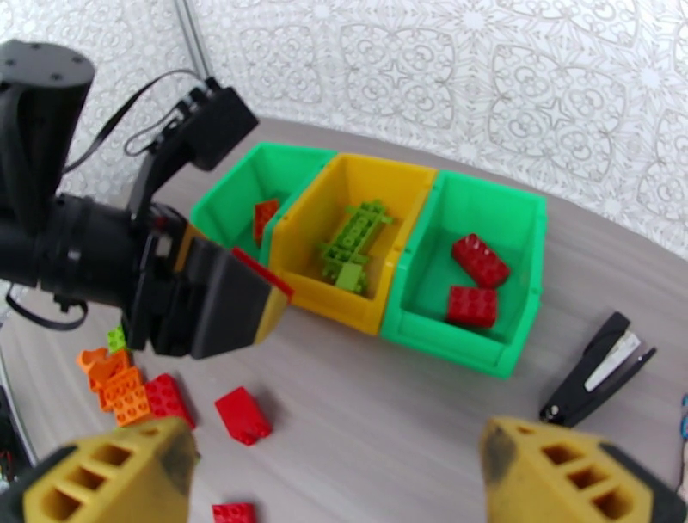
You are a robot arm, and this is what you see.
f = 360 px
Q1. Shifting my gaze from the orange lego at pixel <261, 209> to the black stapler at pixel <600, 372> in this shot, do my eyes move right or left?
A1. right

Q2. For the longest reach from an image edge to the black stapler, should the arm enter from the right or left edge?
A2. left

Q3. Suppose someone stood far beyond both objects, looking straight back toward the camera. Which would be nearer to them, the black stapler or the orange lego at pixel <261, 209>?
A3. the orange lego

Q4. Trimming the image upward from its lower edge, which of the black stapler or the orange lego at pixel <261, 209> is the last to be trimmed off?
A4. the orange lego

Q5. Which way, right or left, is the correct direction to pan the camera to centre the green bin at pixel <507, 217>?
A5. right

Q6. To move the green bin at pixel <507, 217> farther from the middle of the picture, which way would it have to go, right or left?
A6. right

